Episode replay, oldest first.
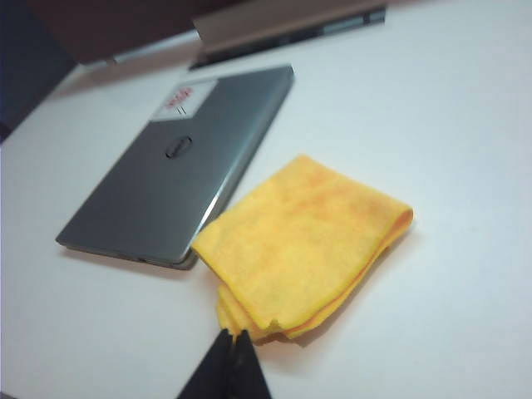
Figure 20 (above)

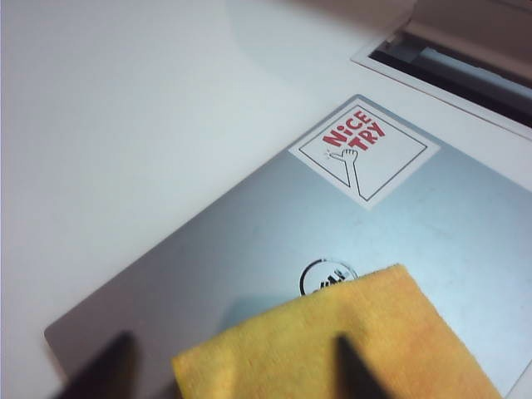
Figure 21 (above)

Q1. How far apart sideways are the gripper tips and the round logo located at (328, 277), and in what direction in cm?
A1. 5 right

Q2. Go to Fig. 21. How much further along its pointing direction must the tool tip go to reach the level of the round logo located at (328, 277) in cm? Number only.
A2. 13

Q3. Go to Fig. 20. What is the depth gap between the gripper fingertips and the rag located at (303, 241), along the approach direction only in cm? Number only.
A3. 20

